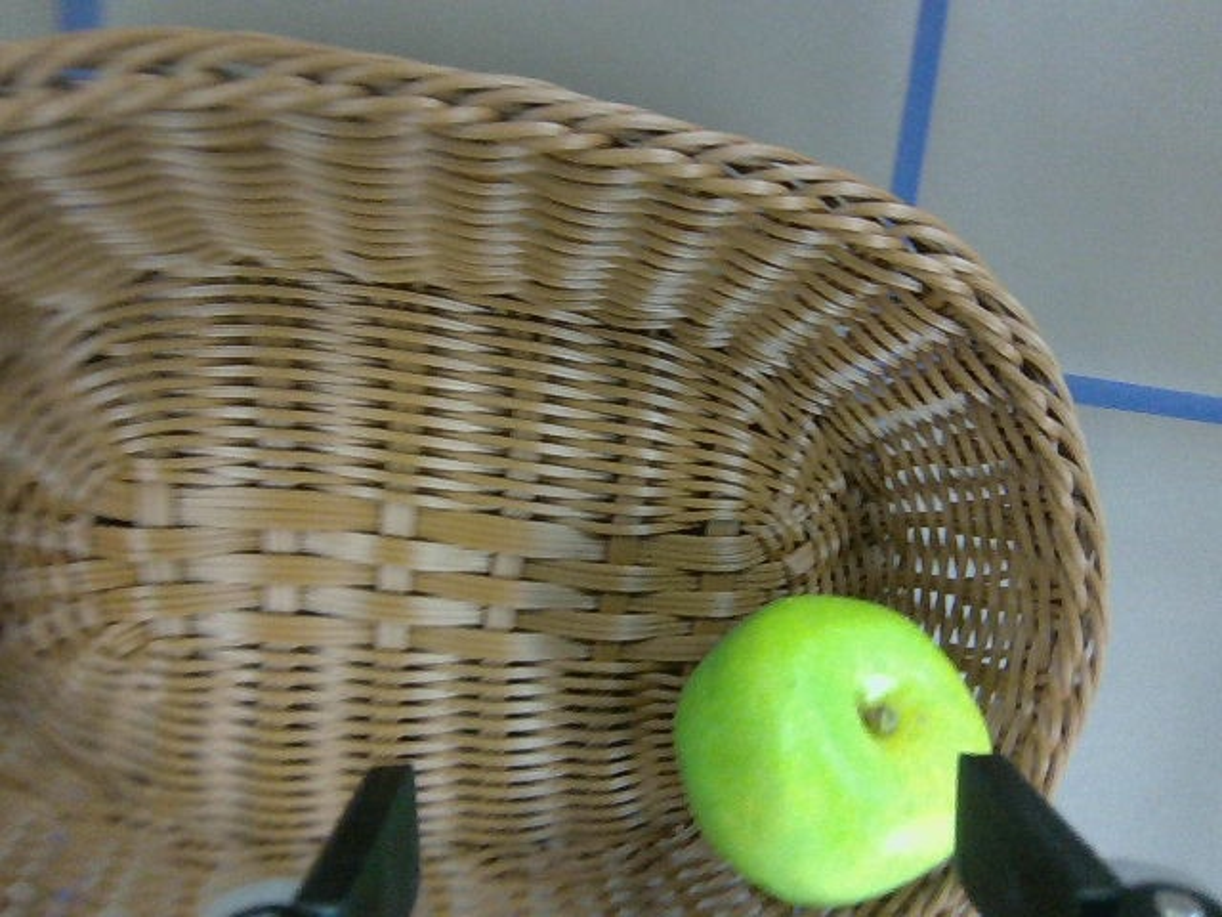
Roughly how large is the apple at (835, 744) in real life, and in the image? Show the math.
True size ≈ 8.5 cm
Edge pixels: (695, 821), (961, 676)
Size in the image = sqrt((961 - 695)^2 + (821 - 676)^2) = 303 px
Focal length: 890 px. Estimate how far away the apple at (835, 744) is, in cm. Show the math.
Distance = focal length * true size / size in the image = 890 * 8.5 / 303 = 25.0 cm
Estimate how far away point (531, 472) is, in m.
0.260
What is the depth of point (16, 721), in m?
0.233
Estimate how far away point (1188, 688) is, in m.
0.354
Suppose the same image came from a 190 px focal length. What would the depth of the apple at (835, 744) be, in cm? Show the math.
Distance = focal length * true size / size in the image = 190 * 8.5 / 303 = 5.3 cm
